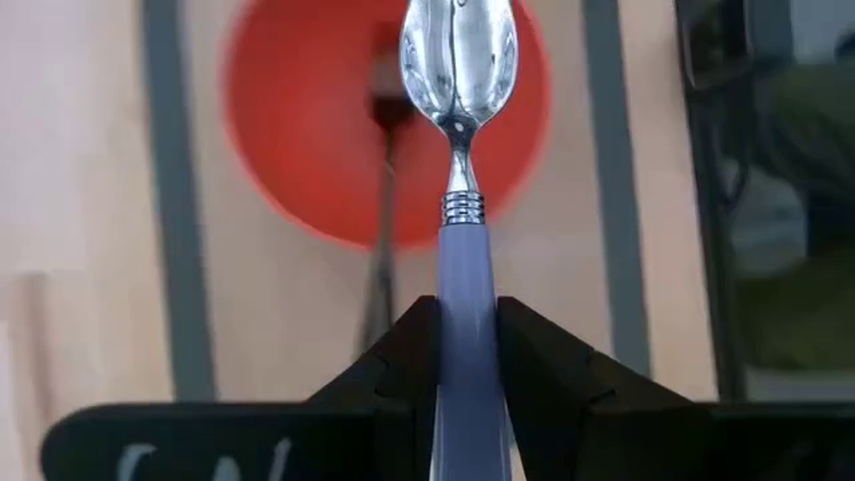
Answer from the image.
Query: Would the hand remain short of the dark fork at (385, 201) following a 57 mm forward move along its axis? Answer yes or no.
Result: yes
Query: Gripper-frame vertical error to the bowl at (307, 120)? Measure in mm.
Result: up 38 mm
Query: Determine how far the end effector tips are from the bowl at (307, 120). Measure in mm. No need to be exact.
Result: 178 mm
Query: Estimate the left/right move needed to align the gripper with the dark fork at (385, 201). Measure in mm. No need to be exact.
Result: left 33 mm
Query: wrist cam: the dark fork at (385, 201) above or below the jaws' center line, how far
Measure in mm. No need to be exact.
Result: up 3 mm
